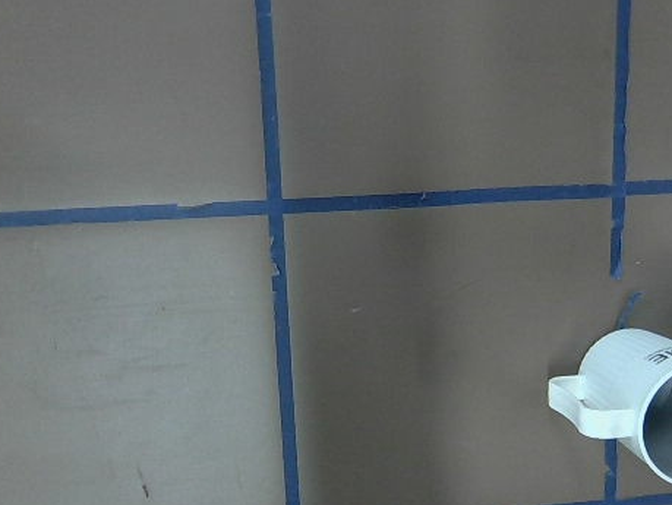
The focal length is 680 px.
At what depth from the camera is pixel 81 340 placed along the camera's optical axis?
46.1 centimetres

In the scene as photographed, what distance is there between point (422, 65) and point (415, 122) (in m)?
0.04

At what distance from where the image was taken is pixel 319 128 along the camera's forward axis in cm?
45.7

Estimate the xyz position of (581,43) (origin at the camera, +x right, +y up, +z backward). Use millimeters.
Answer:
(166, 141, -463)

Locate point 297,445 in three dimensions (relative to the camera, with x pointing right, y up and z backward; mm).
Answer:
(-27, -139, -481)

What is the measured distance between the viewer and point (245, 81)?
450 millimetres

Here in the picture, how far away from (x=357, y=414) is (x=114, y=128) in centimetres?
25.4

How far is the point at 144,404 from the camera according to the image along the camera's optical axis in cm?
46.9

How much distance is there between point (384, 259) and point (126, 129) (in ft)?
0.62

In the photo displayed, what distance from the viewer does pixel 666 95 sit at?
0.47m

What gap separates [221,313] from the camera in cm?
46.6

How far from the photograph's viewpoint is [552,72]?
0.46 metres

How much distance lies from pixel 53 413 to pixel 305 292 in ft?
0.63

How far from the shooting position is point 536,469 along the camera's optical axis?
496 mm

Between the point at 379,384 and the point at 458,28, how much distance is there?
248mm

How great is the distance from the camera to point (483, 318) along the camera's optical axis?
1.576 feet

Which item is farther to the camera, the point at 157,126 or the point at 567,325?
the point at 567,325

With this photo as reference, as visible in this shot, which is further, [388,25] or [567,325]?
[567,325]

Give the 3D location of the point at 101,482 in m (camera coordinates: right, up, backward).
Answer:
(-0.165, -0.162, -0.473)

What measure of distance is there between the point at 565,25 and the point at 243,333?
0.988 ft
